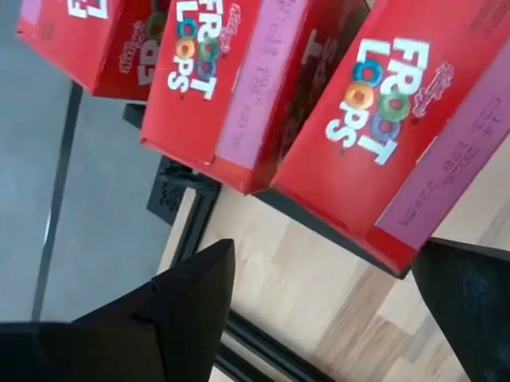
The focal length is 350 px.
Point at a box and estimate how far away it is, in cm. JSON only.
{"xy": [448, 67], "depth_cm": 7.6}
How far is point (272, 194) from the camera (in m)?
0.196
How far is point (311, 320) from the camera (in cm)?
40.9
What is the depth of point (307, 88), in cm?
10.7
